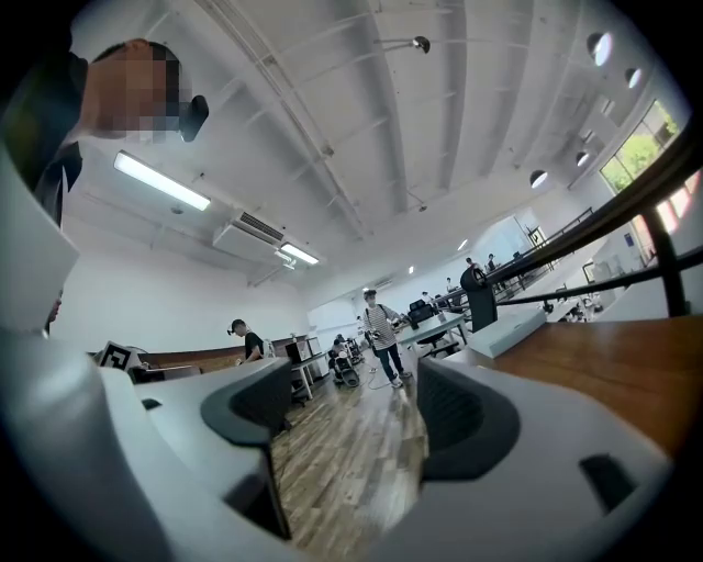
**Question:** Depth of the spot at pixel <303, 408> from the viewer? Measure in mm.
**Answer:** approx. 2394 mm

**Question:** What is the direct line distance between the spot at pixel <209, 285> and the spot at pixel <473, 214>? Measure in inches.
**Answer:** approx. 260.8 in

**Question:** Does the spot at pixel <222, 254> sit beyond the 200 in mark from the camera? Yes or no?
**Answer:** no

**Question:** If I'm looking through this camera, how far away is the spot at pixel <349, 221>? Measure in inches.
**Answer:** approx. 147.5 in

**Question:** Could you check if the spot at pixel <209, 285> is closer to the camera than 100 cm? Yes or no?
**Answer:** no

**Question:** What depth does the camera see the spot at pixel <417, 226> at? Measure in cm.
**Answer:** approx. 436.0 cm

